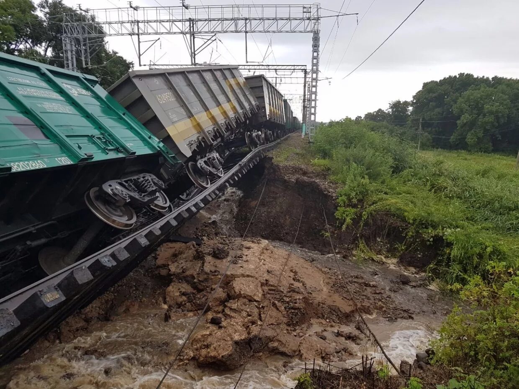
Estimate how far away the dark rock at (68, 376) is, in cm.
364.3
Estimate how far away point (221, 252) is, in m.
5.895
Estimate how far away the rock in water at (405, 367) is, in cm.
334.2
